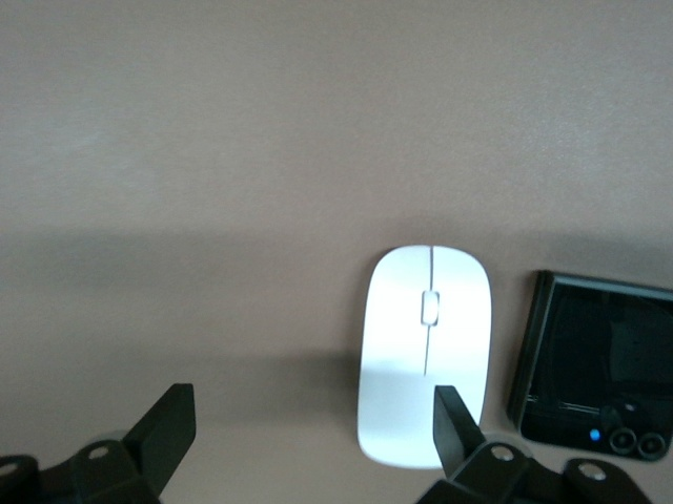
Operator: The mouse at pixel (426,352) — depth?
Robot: 18.1 cm
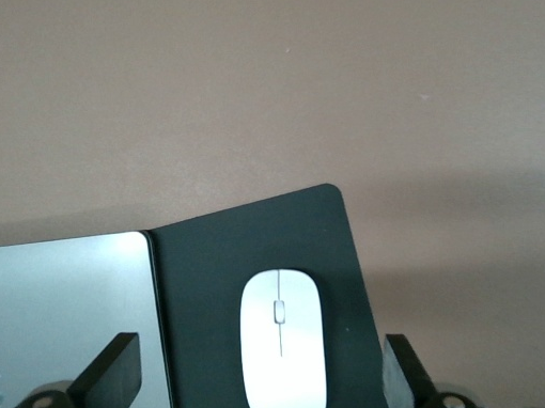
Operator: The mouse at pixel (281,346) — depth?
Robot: 28.6 cm
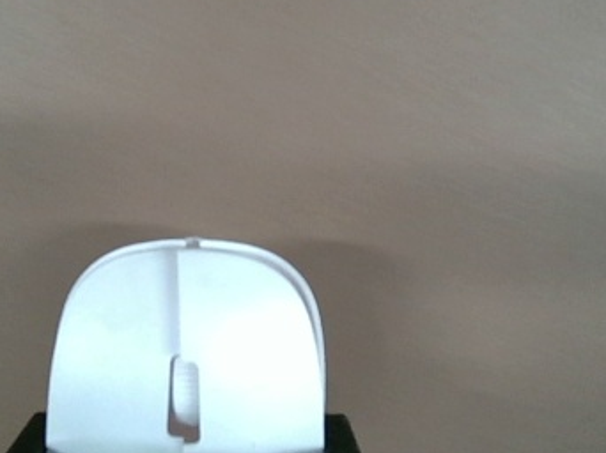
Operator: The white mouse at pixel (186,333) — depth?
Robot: 12.9 cm
